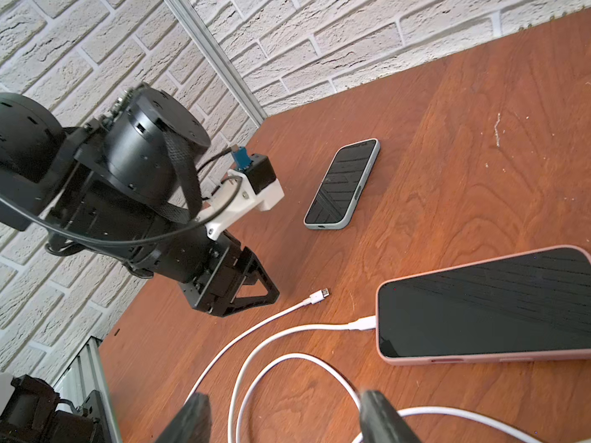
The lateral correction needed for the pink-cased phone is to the right.
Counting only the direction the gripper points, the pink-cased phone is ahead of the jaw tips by 7 cm.
